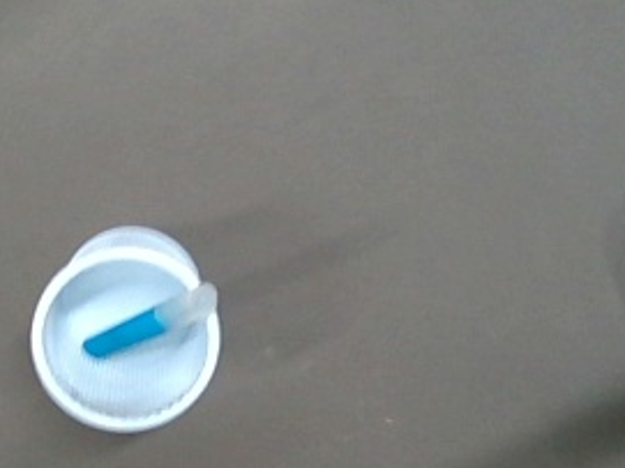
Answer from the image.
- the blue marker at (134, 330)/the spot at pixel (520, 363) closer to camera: the blue marker at (134, 330)
